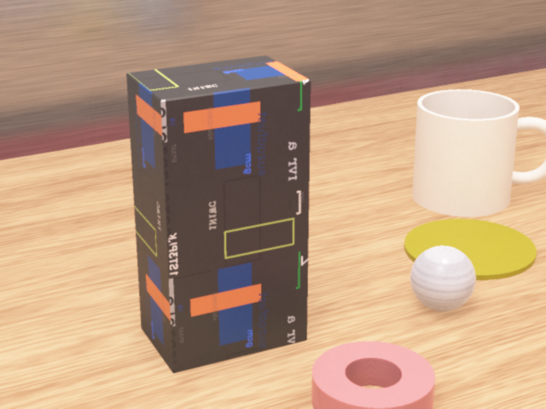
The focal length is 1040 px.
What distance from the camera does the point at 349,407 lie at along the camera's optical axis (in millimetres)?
557

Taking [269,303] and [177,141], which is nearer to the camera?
[177,141]

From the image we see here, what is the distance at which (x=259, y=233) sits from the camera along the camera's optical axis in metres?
0.607

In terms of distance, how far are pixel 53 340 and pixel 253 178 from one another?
0.568 ft

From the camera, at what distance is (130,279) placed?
2.394ft

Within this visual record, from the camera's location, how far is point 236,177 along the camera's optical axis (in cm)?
58.7

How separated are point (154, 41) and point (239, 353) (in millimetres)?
501

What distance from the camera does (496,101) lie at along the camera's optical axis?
85.7cm

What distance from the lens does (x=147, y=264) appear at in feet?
2.057

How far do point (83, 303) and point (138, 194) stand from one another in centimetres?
11.7

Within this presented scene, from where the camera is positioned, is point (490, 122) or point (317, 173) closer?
point (490, 122)

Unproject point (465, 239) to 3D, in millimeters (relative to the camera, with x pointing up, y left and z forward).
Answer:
(-26, -144, 780)

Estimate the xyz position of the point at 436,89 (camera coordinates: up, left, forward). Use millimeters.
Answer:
(127, -180, 1145)

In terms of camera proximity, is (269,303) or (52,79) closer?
(269,303)

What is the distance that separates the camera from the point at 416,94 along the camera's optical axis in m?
1.128

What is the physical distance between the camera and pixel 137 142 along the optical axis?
23.67 inches

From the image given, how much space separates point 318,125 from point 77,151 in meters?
0.238
